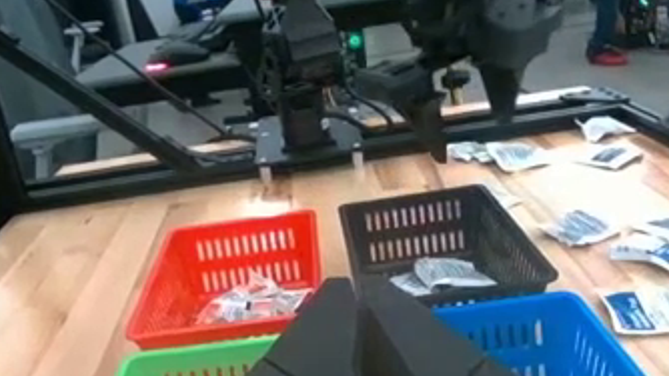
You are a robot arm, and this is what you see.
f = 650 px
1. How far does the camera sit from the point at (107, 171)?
810 millimeters
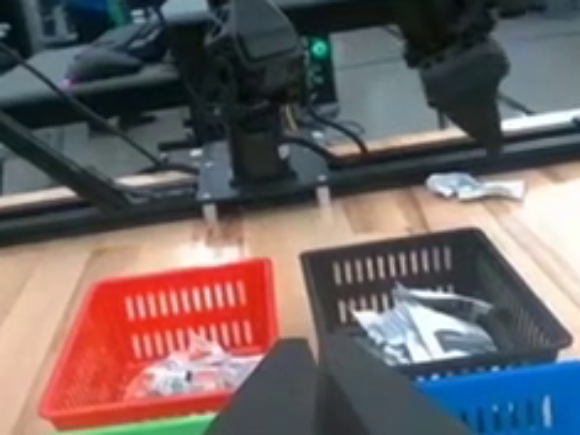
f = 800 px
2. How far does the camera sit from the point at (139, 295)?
488 millimeters
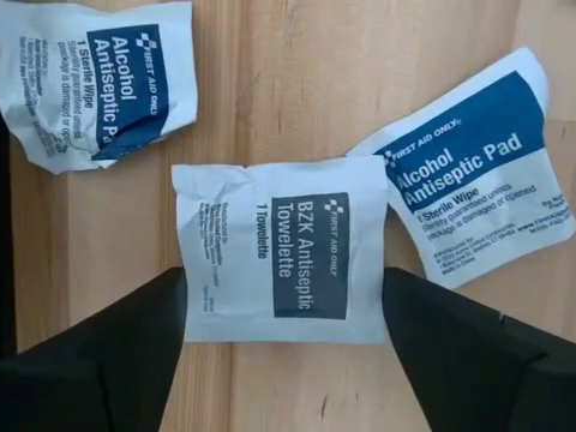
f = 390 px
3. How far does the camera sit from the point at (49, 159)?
94 millimeters
